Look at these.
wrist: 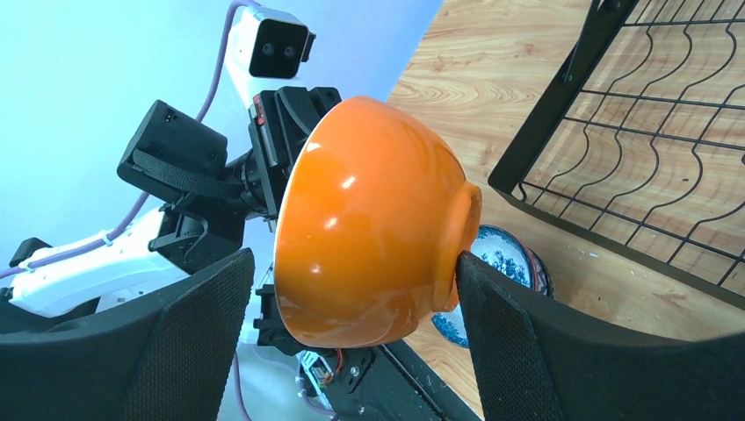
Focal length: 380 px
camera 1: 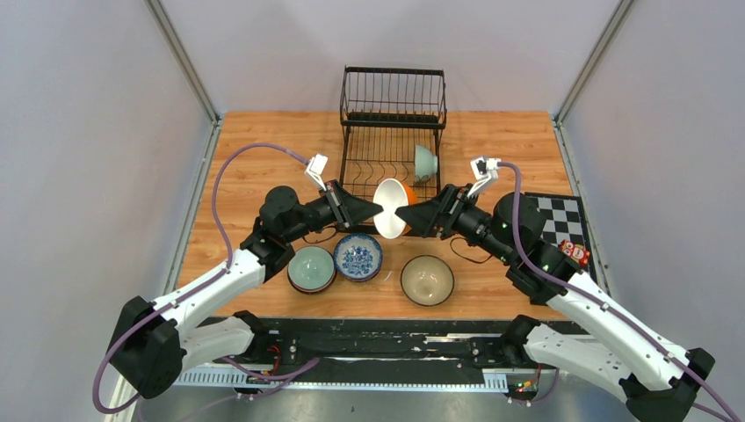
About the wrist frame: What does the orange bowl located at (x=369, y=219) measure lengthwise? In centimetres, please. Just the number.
9.8
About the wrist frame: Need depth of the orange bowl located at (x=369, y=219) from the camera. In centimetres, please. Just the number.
12.9
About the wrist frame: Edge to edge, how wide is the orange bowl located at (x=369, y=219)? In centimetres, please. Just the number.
6.6
